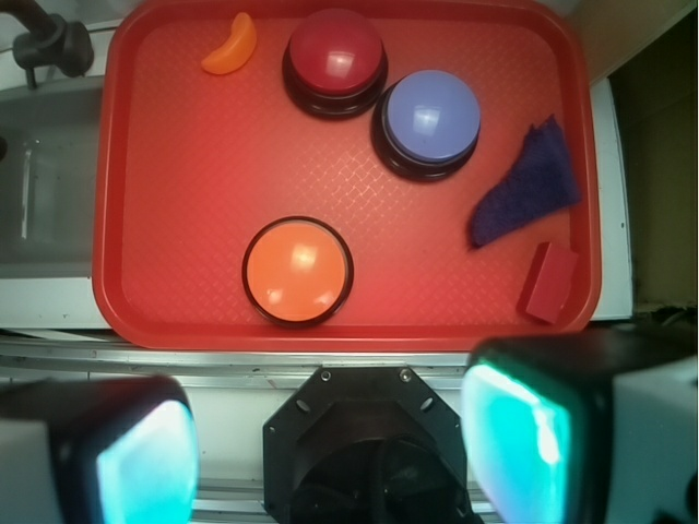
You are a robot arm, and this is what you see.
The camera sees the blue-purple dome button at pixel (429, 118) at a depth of 0.268 meters.
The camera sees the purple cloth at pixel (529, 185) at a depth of 0.283 meters.
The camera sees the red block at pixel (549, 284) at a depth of 0.284 meters.
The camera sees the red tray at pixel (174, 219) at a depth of 0.294 meters.
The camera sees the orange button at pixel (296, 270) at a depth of 0.258 meters.
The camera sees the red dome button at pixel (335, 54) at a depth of 0.268 meters.
